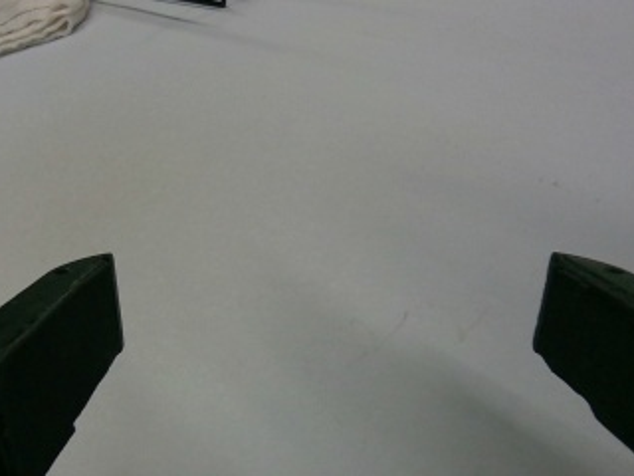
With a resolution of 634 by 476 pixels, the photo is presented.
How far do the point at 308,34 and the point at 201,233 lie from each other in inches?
6.62

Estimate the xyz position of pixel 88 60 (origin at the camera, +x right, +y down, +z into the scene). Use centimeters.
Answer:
(-18.1, -14.0, 32.7)

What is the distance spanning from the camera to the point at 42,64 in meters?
0.338

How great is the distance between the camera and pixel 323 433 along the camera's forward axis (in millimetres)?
128

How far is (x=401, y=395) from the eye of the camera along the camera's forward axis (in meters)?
0.132

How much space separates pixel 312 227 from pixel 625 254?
0.356 ft

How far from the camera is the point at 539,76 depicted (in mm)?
213

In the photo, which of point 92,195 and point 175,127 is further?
point 175,127

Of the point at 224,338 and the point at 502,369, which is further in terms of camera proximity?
the point at 224,338

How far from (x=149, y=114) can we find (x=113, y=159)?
42 mm

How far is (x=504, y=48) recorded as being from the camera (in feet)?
0.764

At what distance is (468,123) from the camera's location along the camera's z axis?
0.661 feet

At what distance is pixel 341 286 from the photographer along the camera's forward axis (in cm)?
15.9

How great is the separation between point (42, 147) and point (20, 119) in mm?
52

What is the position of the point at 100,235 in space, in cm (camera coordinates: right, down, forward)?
(-10.4, -0.1, 19.9)

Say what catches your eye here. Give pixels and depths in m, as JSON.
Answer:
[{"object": "cloth", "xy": [16, 26], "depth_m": 0.367}]

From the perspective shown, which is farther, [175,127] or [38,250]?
[175,127]

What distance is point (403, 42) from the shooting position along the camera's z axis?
0.835 ft
